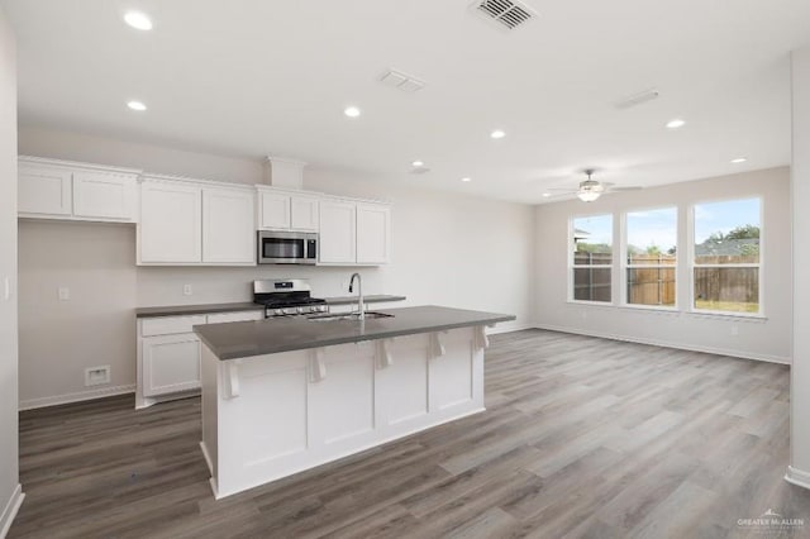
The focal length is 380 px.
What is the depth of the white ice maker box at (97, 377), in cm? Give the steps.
Endpoints: (84, 375), (110, 375)
True size ≈ 27.1 cm
Apparent size = 110 - 84 = 26 px
Distance = focal length * true size / apparent size = 380 * 27.1 / 26 = 396.1 cm
